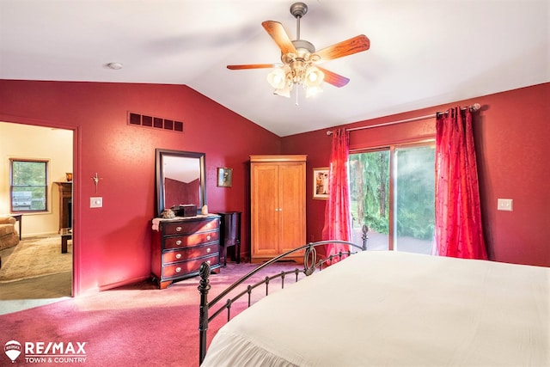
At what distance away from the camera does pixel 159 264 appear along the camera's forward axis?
3217 mm

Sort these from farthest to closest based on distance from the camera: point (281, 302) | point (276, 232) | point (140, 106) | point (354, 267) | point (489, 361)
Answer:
point (276, 232)
point (140, 106)
point (354, 267)
point (281, 302)
point (489, 361)

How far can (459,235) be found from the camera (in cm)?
276

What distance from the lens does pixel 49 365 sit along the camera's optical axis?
187 centimetres

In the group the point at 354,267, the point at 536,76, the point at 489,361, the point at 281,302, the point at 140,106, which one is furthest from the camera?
the point at 140,106

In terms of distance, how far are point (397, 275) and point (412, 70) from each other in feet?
7.06

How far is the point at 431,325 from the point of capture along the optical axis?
0.96 metres

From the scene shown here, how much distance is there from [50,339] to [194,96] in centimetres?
328

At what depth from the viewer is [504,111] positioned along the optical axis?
2.61 m

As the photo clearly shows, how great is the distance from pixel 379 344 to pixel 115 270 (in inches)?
135

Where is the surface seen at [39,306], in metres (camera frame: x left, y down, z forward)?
(2.48, 1.30, 2.69)

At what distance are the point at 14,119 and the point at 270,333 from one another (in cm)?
334

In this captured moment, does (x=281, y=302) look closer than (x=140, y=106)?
Yes

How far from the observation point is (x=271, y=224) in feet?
14.0

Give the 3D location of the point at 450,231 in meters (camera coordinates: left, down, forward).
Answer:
(-1.94, 0.53, 2.81)

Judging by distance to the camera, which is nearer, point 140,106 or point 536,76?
point 536,76

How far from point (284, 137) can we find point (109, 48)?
3283 mm

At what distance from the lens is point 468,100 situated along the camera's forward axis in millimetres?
2840

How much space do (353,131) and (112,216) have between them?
358 centimetres

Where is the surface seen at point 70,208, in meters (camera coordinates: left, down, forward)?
(5.17, 0.63, 6.42)

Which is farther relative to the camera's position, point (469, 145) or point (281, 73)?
point (469, 145)

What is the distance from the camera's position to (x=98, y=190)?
311 centimetres

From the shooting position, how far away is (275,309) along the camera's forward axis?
3.52ft
